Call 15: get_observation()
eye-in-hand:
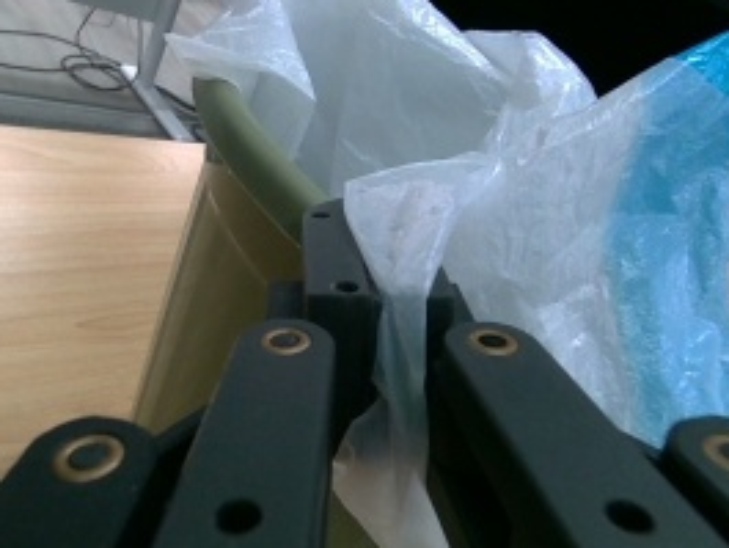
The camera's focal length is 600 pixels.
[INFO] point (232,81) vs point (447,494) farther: Point (232,81).
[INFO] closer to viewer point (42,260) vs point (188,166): Point (42,260).
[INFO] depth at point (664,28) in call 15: 114.5cm.
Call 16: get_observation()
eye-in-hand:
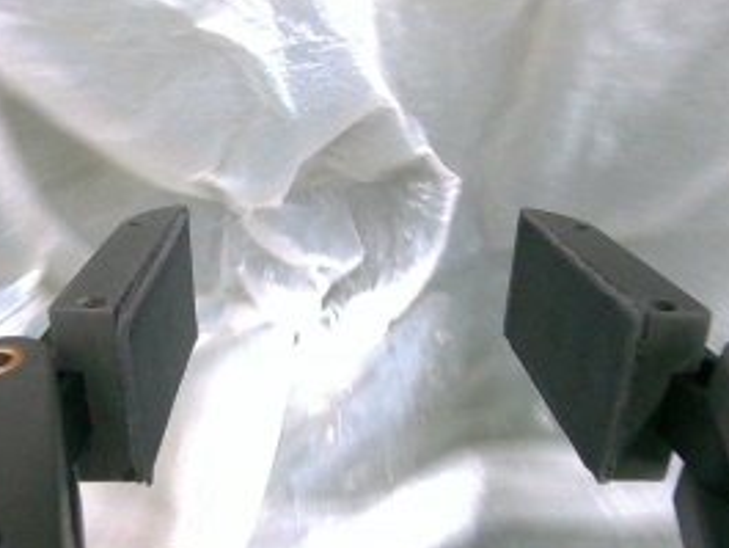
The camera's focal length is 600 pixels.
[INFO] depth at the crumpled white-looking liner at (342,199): 27.0cm.
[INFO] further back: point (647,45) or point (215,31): Point (647,45).
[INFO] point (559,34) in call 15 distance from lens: 129.2cm.
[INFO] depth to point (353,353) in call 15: 8.6cm.
